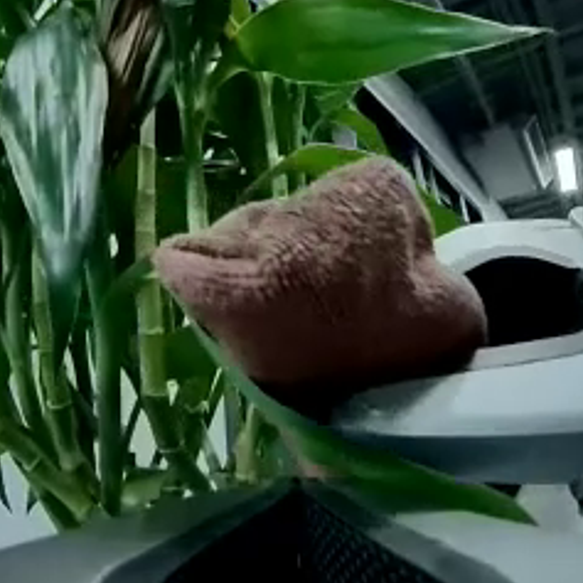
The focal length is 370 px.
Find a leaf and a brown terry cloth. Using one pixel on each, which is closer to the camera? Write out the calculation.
Leaf: pixel (316, 33), depth ~ 18.9 cm
Brown terry cloth: pixel (328, 291), depth ~ 6.6 cm
Compare the depths: 6.6 < 18.9
Answer: brown terry cloth
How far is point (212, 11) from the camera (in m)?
0.170
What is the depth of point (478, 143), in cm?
287.2
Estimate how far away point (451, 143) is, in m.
2.896
